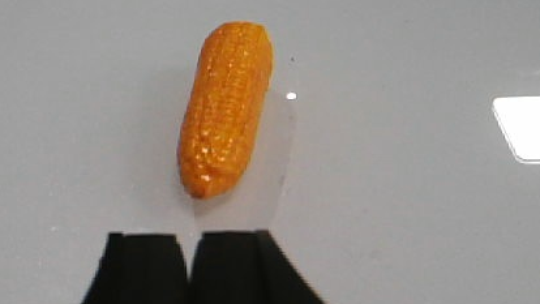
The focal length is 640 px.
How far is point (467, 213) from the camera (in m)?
0.314
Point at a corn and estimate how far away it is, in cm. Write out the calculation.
Position in the image: (217, 141)
Endpoints: (189, 102), (259, 118)
Apparent span = √((259 - 189)² + (118 - 102)²) = 72 px
Actual span ≈ 3.9 cm
Depth = focal length × actual span / apparent span = 640 × 3.9 / 72 = 34.7 cm
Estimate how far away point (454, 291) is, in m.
0.279
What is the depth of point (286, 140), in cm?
37.1
